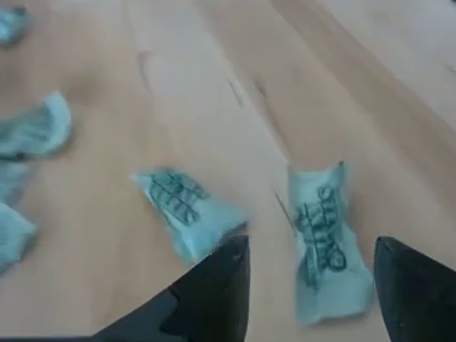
1. Aligning with the stray sachet at (332, 274). Lateral correction? Vertical correction? Give it in cm.
0.9 cm right / 2.1 cm down
2. Need depth of the stray sachet at (332, 274) from the camera. Give it in cm.
around 13.9 cm
